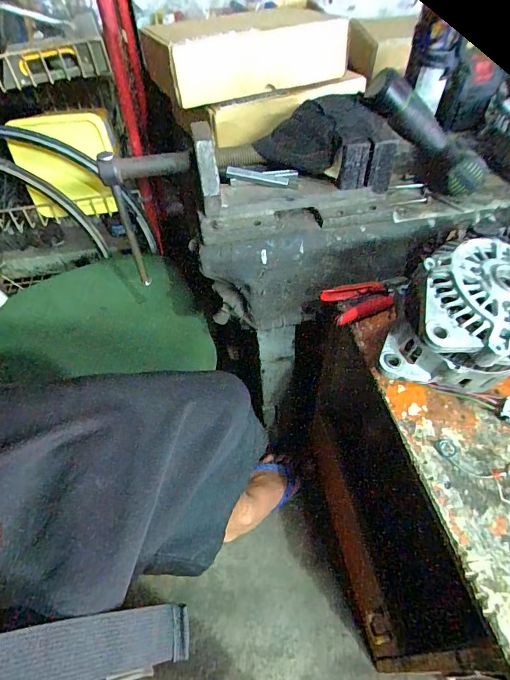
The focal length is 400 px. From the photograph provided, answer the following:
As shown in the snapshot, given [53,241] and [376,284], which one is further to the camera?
[53,241]

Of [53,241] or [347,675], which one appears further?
[53,241]

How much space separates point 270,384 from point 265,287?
0.844 feet

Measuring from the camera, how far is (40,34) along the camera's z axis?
66.1 cm

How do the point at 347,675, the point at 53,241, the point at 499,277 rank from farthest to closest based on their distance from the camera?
the point at 53,241 → the point at 347,675 → the point at 499,277

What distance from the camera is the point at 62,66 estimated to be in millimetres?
680

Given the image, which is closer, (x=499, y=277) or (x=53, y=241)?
(x=499, y=277)

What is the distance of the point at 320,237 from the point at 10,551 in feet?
1.493

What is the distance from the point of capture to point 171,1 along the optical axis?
0.858 meters

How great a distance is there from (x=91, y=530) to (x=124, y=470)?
0.154ft

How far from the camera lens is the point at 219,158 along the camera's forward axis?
0.544 metres

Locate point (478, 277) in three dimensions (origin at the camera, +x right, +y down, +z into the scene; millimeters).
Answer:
(207, -57, 372)

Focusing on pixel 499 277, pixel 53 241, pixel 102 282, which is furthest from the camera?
pixel 53 241

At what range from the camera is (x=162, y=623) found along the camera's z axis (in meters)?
0.264

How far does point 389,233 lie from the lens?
0.538 metres

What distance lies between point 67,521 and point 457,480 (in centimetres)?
34.4

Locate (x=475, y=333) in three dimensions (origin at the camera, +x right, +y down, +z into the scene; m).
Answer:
(0.193, -0.006, 0.353)

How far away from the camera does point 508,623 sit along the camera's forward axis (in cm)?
31.7

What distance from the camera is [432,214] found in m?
0.545

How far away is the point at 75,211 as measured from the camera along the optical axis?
2.674ft

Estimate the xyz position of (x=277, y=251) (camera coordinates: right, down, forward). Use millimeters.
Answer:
(29, -116, 527)

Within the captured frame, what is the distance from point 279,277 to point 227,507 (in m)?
0.316

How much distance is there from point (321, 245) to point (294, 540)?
59.6 centimetres
